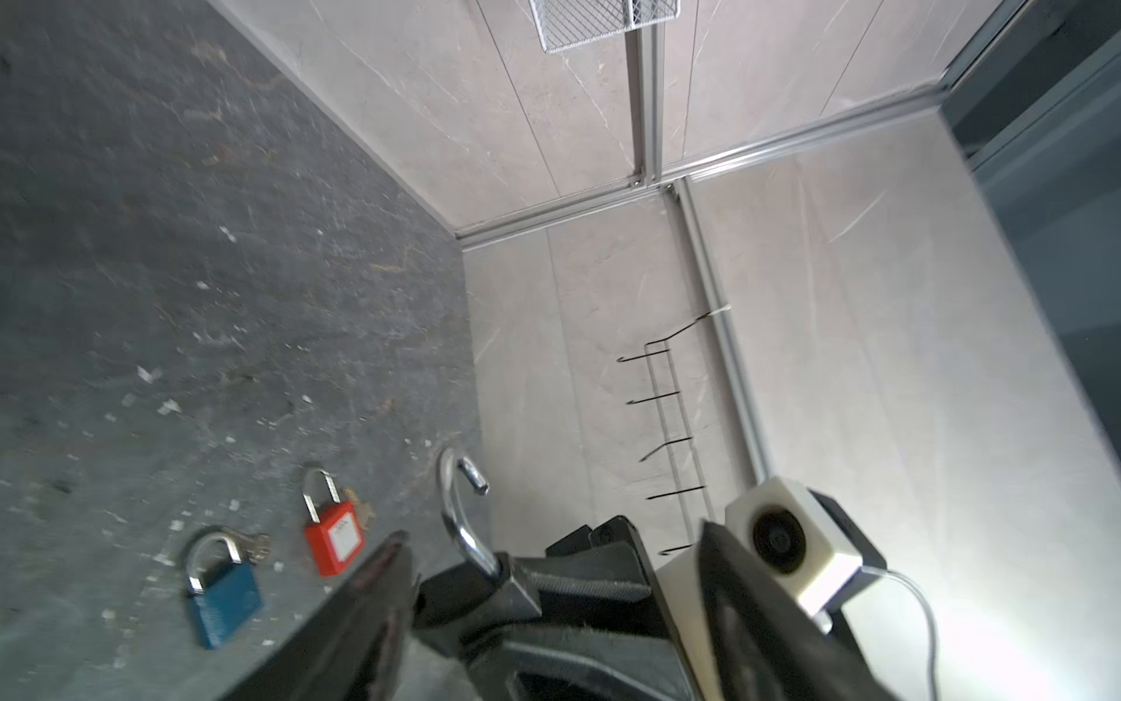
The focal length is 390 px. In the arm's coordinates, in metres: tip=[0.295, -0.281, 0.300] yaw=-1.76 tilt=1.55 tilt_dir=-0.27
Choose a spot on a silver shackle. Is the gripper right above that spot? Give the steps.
Silver shackle: at (473, 548)
Going straight down, the gripper lands at: (483, 573)
Offset right in the picture ≈ -0.005 m
Offset up in the picture ≈ 0.003 m
Picture right, in the arm's axes = (cos(yaw), sin(yaw)) = (cos(-1.76), sin(-1.76)) = (-0.188, -0.982)
Picture up, in the arm's axes = (-sin(yaw), cos(yaw)) = (0.982, -0.188)
Move = offset right · picture right + offset up · picture up = -0.005 · (-0.188, -0.982) + 0.003 · (0.982, -0.188) = (0.004, 0.004) m
Target = tip + move = (0.295, -0.281) + (0.004, 0.004) = (0.299, -0.277) m
Distance to move = √(0.004² + 0.004²) = 0.006 m
Lined up (within 0.02 m)? 0.006 < 0.02, so yes
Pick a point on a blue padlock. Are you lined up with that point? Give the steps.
Blue padlock: at (223, 602)
Going straight down, the gripper lands at: (483, 573)
Offset right in the picture ≈ 0.113 m (as if seen from straight overhead; perspective puts the point's pixel left of the landing spot)
Offset up in the picture ≈ 0.084 m (as if seen from straight overhead; perspective puts the point's pixel below the landing spot)
Picture right, in the arm's axes = (cos(yaw), sin(yaw)) = (cos(-1.76), sin(-1.76)) = (-0.188, -0.982)
Picture up, in the arm's axes = (-sin(yaw), cos(yaw)) = (0.982, -0.188)
Move = offset right · picture right + offset up · picture up = 0.113 · (-0.188, -0.982) + 0.084 · (0.982, -0.188) = (0.061, -0.127) m
Target = tip + move = (0.295, -0.281) + (0.061, -0.127) = (0.356, -0.408) m
Distance to move = √(0.061² + (-0.127)²) = 0.141 m
Lined up (within 0.02 m)? 0.141 ≥ 0.02, so no
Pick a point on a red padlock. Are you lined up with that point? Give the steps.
Red padlock: at (336, 541)
Going straight down, the gripper lands at: (483, 573)
Offset right in the picture ≈ 0.170 m (as if seen from straight overhead; perspective puts the point's pixel left of the landing spot)
Offset up in the picture ≈ 0.156 m
Picture right, in the arm's axes = (cos(yaw), sin(yaw)) = (cos(-1.76), sin(-1.76)) = (-0.188, -0.982)
Picture up, in the arm's axes = (-sin(yaw), cos(yaw)) = (0.982, -0.188)
Move = offset right · picture right + offset up · picture up = 0.170 · (-0.188, -0.982) + 0.156 · (0.982, -0.188) = (0.121, -0.196) m
Target = tip + move = (0.295, -0.281) + (0.121, -0.196) = (0.416, -0.477) m
Distance to move = √(0.121² + (-0.196)²) = 0.230 m
Lined up (within 0.02 m)? 0.230 ≥ 0.02, so no
